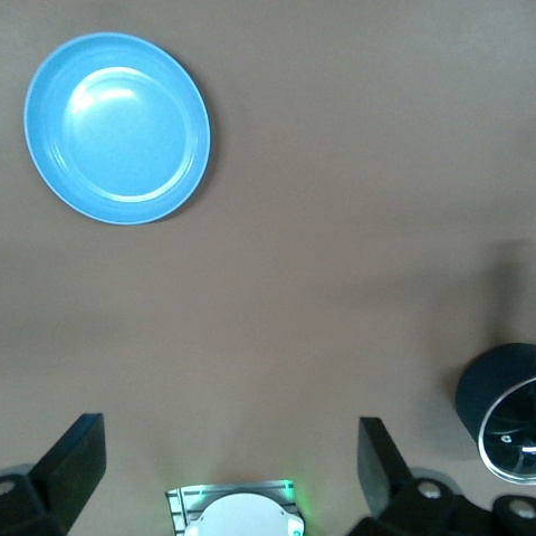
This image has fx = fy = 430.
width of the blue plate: 20.3 cm
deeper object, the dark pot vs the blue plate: the dark pot
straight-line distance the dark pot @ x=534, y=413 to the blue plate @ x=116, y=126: 63.8 cm
